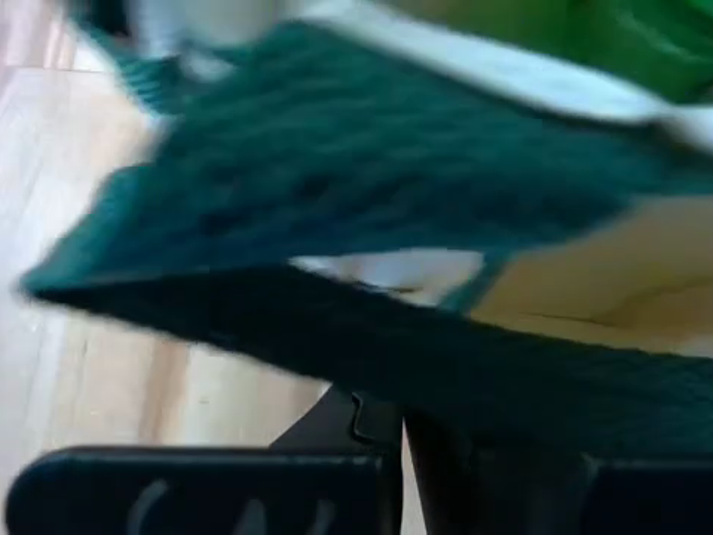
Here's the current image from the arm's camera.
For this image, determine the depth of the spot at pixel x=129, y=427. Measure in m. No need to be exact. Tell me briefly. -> Around 0.15 m.
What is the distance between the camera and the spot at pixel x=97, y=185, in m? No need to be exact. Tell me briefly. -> About 0.17 m.
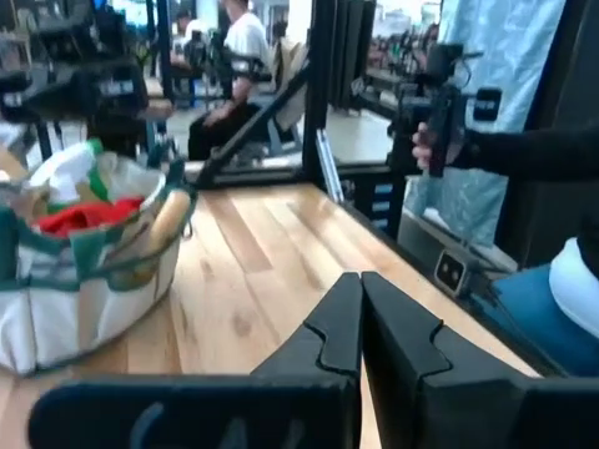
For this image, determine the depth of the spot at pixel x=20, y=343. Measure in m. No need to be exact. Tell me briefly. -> Around 0.33 m.
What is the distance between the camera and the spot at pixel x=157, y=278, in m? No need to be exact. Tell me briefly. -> About 0.40 m.
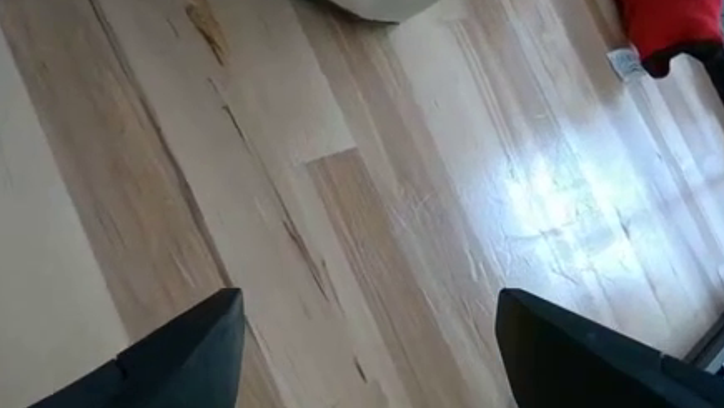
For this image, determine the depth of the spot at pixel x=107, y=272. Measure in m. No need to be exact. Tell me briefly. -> Around 0.19 m.
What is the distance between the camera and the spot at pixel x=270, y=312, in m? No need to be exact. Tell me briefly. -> About 0.22 m.
